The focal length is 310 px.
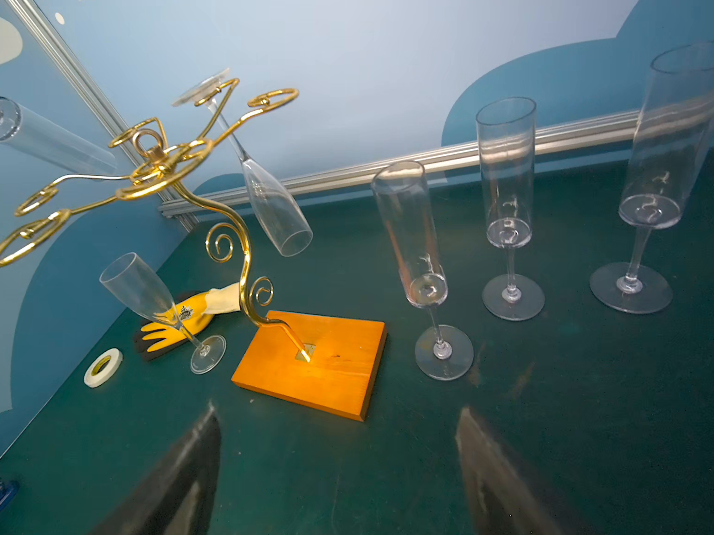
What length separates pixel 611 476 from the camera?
0.963 feet

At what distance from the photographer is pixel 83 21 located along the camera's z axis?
58.3cm

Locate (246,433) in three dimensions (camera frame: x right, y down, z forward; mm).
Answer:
(-150, 206, 418)

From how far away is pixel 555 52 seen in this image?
1.494 feet

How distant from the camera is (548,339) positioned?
1.265 feet

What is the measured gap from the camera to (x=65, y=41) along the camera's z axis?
0.623 meters

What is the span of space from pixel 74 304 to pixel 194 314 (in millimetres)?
357

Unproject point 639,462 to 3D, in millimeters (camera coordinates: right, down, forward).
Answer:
(237, 154, 295)

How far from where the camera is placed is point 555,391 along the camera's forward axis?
0.349 meters

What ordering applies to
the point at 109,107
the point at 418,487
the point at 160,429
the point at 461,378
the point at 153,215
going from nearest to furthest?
the point at 418,487 → the point at 461,378 → the point at 160,429 → the point at 109,107 → the point at 153,215

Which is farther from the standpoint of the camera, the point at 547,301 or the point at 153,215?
the point at 153,215

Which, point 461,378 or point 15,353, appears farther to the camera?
point 15,353

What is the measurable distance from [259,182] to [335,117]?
0.313 m

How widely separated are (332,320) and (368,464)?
0.182m

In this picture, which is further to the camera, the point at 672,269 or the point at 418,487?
the point at 672,269

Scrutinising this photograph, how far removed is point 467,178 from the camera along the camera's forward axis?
2.018 feet

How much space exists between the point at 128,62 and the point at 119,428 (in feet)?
2.263

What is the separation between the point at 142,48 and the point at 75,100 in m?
0.238

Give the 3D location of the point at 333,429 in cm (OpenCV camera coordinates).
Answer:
(-3.0, 18.2, 38.8)

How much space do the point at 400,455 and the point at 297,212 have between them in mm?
288

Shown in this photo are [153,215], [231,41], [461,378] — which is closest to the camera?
[461,378]

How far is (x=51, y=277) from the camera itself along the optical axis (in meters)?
0.639

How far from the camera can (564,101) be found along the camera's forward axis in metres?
0.498
